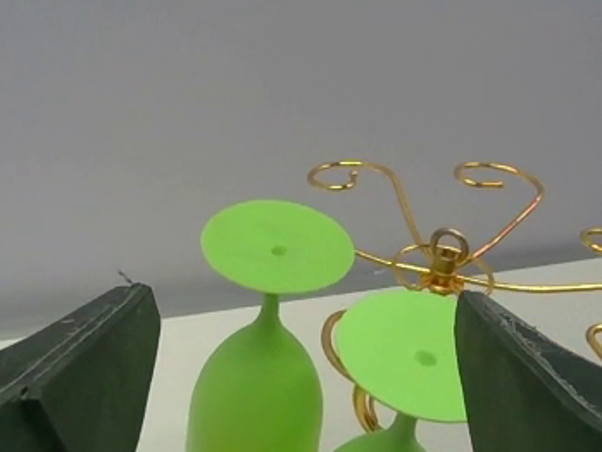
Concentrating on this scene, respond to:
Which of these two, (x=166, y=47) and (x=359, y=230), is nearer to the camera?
(x=166, y=47)

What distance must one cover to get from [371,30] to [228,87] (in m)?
0.166

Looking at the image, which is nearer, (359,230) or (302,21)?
(302,21)

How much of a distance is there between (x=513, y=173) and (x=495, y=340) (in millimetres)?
821

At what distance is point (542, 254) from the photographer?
1033mm

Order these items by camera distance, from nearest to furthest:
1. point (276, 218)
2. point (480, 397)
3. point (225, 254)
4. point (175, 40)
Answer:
point (480, 397) → point (225, 254) → point (276, 218) → point (175, 40)

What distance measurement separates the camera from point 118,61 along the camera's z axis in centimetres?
65.3

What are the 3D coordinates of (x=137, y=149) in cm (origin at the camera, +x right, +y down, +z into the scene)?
(-17.0, -8.0, 71.0)

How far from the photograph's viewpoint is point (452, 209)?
0.914 meters

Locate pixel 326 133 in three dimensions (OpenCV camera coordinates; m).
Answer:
(0.030, -0.106, 0.779)

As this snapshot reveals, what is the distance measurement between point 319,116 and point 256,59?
0.342 ft

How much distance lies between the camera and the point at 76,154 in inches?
27.22

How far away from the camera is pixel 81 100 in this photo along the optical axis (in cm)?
66.2

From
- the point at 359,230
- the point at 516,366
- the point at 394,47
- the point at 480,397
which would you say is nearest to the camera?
the point at 516,366

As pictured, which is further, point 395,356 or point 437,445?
point 437,445

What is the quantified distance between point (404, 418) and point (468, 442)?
1.414ft

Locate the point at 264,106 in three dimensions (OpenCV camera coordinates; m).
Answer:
(-0.038, -0.129, 0.732)

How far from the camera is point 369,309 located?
0.940ft

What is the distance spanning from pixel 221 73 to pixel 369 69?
168mm

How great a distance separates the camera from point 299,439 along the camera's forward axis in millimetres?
374

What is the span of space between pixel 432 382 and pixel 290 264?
0.312 feet

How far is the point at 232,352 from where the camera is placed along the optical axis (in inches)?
14.28

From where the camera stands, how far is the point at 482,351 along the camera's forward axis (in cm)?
12.1
